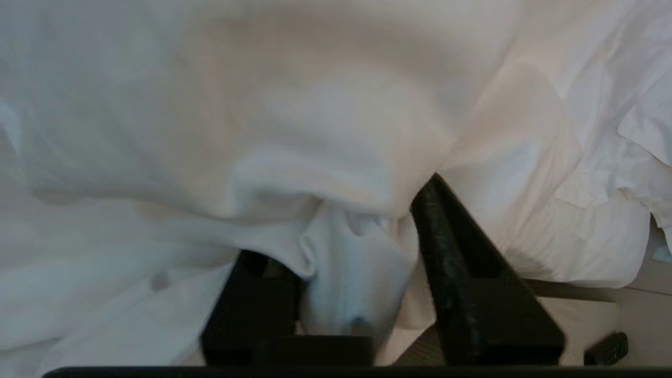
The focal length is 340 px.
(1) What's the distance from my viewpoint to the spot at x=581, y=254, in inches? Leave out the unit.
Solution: 18.2
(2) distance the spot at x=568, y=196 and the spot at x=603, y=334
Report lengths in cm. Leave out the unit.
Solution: 45.3
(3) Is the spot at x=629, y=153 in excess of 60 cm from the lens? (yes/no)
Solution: no
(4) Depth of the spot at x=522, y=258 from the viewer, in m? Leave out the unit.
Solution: 0.406
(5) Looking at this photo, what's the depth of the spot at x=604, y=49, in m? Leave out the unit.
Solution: 0.432
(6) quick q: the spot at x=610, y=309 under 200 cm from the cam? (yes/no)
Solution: yes
